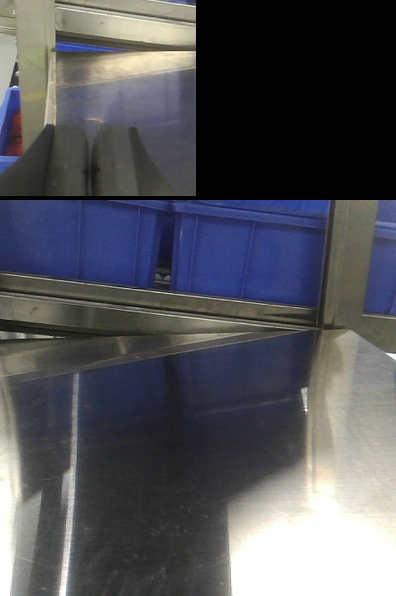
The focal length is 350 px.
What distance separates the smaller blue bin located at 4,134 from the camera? 111.1 cm
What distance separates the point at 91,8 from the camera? 60.5 cm
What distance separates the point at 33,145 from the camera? 10.4 cm
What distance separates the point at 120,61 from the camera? 55.4 cm
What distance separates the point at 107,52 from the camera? 58.2 cm
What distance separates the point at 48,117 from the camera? 41.0 cm
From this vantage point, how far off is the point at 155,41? 61.4 cm
